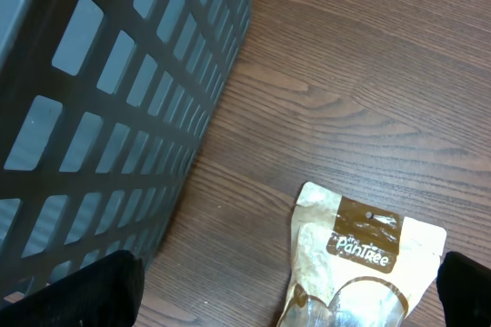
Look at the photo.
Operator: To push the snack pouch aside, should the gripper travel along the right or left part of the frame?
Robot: right
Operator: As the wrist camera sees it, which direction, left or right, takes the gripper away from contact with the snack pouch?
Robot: left
